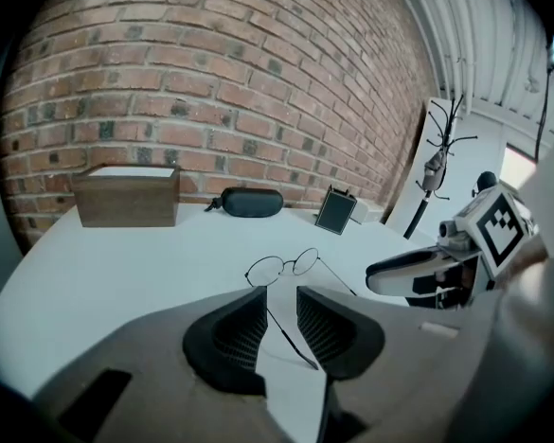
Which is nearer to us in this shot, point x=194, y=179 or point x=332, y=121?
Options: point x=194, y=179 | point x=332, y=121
point x=194, y=179

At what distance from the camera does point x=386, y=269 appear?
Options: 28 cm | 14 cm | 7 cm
14 cm

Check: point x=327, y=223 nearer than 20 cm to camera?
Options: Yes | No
No

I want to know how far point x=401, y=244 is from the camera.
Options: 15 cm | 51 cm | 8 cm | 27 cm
51 cm

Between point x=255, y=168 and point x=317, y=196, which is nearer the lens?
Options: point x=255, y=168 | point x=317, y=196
point x=255, y=168

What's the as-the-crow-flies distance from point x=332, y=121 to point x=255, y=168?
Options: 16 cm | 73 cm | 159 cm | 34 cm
34 cm

